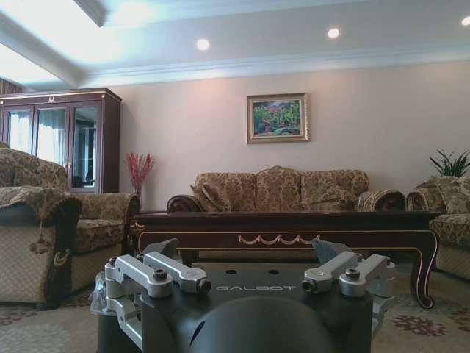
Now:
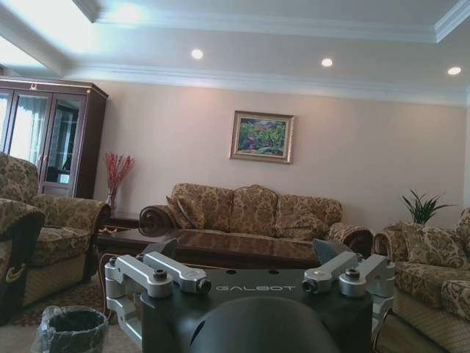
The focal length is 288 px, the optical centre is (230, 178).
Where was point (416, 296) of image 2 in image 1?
[461, 243]
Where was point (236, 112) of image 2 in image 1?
[247, 97]
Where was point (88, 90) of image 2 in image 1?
[103, 95]
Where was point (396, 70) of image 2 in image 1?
[406, 30]
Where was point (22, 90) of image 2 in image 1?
[41, 104]
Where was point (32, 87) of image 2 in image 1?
[50, 99]
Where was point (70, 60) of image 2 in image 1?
[82, 70]
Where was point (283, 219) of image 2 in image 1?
[308, 195]
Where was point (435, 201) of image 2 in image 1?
[464, 158]
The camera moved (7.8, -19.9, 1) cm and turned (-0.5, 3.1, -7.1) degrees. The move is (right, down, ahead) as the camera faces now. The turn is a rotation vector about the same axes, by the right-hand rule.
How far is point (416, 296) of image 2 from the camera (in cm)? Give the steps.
Same point in image 1: (461, 243)
Lens distortion: small
Without the rotation = (461, 243) rotated by (0.5, -3.1, 7.1) degrees = (427, 264)
Parallax in y = 264 - 296 = -32 px
Pixels from centre = 264 - 178 = 86 px
Depth = (focal length · move down - pixels from centre · move ahead) / parallax = (288 · (-19.9) - 86 · 1) / (-32) = (-5731.2 - 86) / (-32) = -5817.2 / (-32) = 181.8 cm
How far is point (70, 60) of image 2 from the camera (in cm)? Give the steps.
Same point in image 1: (82, 70)
Lens distortion: small
Without the rotation = (82, 70) rotated by (0.5, -3.1, 7.1) degrees = (77, 45)
Parallax in y = 45 - 60 = -15 px
Pixels from centre = 45 - 178 = -133 px
Depth = (focal length · move down - pixels from centre · move ahead) / parallax = (288 · (-19.9) - (-133) · 1) / (-15) = (-5731.2 - (-133)) / (-15) = -5598.2 / (-15) = 373.2 cm
